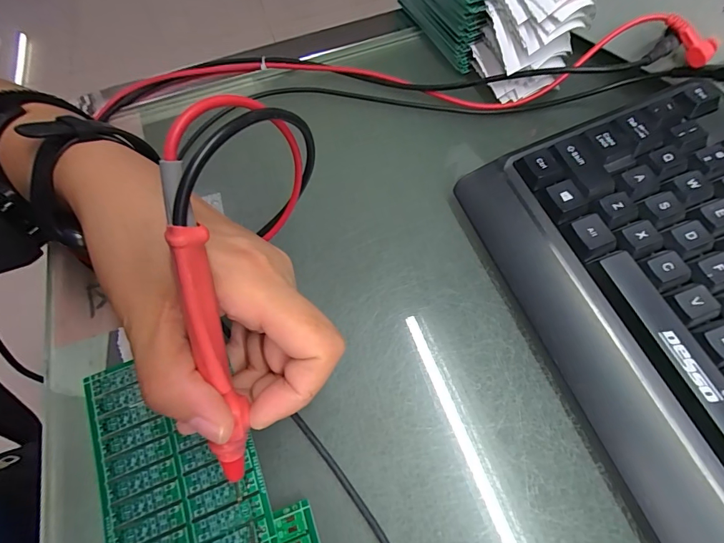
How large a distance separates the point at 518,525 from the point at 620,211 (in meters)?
0.16

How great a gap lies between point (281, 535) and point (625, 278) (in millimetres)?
197

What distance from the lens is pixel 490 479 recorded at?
0.18 m

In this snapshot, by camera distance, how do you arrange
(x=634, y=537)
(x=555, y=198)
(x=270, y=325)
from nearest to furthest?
(x=270, y=325)
(x=634, y=537)
(x=555, y=198)

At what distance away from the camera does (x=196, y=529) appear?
166 mm

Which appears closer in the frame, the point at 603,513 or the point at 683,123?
the point at 603,513

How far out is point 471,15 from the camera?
0.26 metres

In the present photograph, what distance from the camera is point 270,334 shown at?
0.460ft

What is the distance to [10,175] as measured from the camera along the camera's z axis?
18.9 cm

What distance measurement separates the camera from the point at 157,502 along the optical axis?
17.0 centimetres

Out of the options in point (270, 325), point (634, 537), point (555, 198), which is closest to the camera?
point (270, 325)

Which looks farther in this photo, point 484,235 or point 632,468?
point 484,235

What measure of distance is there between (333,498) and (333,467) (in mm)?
14

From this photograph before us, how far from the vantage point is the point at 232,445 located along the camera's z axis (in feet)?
0.49

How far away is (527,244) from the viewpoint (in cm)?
20.8

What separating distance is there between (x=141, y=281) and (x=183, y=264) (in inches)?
1.33

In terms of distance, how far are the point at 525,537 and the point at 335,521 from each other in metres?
0.08

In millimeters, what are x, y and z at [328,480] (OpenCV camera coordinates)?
(-16, 99, 179)

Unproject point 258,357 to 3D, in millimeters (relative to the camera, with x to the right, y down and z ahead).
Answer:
(-47, 40, 174)

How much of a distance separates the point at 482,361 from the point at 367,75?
227 millimetres

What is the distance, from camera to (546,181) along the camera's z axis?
21.2 cm

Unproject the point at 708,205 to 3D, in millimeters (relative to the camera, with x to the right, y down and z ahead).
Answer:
(173, -33, 190)

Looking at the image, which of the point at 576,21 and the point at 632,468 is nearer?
the point at 632,468
